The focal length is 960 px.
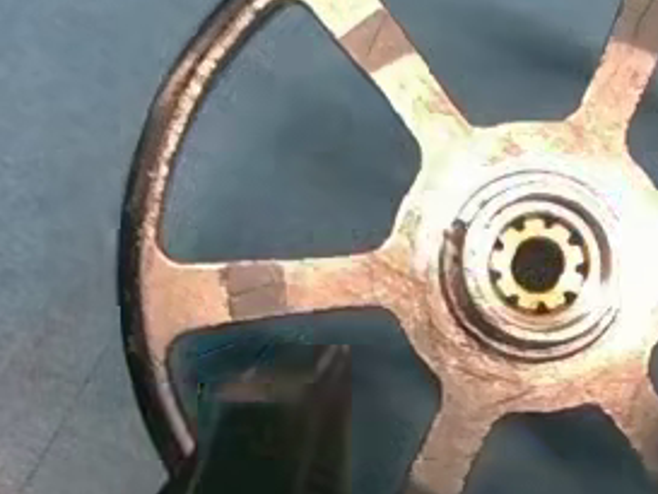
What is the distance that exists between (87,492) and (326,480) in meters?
0.047

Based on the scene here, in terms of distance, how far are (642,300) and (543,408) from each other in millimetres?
15

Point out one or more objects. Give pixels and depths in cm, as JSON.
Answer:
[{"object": "spoked rotor", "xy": [524, 271], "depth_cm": 9.6}]

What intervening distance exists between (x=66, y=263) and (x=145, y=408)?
0.030 meters

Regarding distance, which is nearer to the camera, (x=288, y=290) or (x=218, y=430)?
(x=218, y=430)

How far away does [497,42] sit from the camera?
0.145 m

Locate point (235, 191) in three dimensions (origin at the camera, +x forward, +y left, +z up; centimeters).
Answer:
(13.2, 1.3, 0.7)

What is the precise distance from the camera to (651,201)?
0.095 meters

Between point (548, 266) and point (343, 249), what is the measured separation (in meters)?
0.036

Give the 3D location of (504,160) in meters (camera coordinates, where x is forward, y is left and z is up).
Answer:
(0.097, -0.018, 0.009)

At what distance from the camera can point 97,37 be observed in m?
0.142

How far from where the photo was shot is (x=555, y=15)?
14.8cm

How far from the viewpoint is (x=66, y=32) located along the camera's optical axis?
14.2 centimetres

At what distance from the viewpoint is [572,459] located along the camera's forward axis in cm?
11.2

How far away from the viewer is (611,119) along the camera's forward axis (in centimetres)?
9.6

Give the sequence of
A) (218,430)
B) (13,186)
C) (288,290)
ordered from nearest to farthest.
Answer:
(218,430), (288,290), (13,186)

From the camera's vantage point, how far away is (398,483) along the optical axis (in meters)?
0.107

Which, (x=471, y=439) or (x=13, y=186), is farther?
(x=13, y=186)
